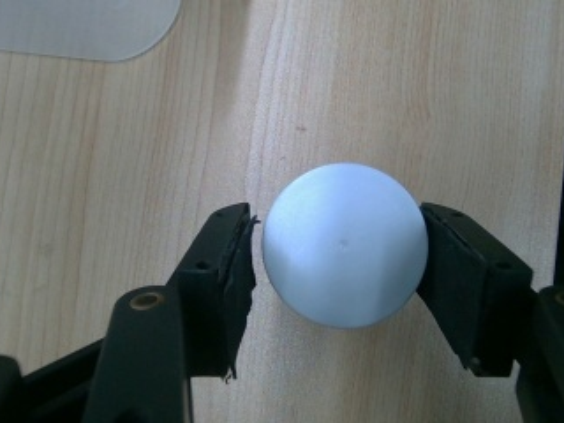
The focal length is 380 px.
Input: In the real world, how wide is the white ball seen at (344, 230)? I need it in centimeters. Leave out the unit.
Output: 3.9
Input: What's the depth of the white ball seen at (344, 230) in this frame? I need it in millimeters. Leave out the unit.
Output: 88
